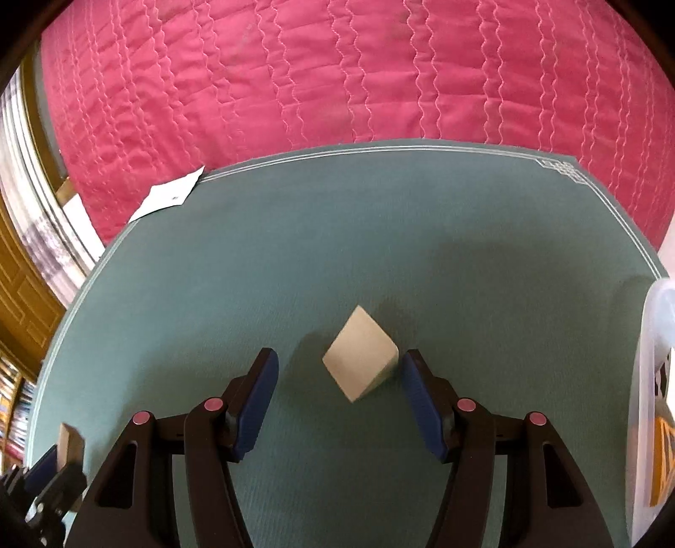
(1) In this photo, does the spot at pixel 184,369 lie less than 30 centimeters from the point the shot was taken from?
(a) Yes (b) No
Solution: a
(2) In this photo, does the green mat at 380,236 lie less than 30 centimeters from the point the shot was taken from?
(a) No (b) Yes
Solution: b
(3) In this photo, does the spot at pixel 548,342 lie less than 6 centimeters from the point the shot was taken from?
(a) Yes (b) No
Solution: b
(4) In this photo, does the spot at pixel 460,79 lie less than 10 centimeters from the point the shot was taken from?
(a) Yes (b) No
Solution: b
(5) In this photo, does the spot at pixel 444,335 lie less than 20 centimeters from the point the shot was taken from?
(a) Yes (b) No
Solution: a
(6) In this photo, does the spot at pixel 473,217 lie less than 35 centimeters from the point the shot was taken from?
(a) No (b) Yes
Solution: b
